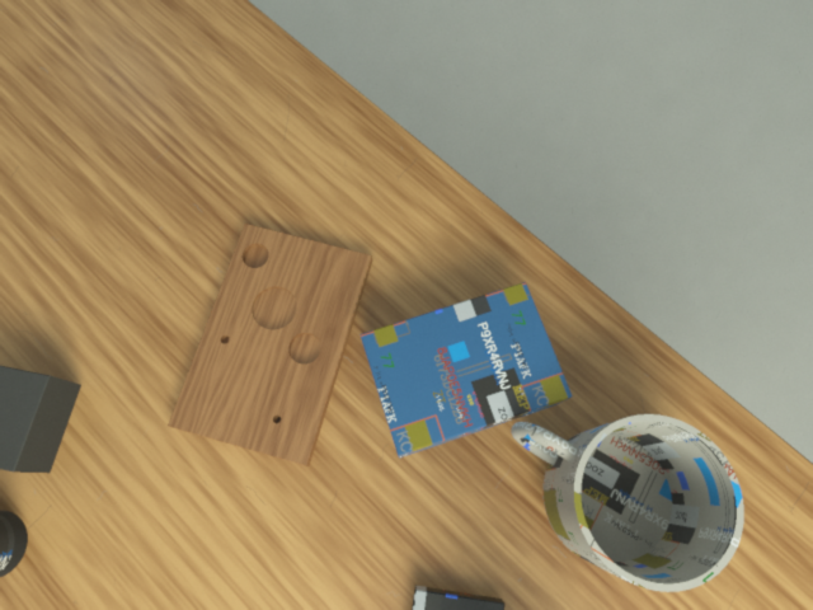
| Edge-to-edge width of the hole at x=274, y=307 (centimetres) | 3.4 |
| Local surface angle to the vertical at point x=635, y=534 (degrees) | 90 |
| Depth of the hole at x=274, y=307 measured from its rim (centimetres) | 0.4 |
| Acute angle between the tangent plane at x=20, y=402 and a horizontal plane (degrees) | 0 |
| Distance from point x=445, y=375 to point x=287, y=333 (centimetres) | 12.8 |
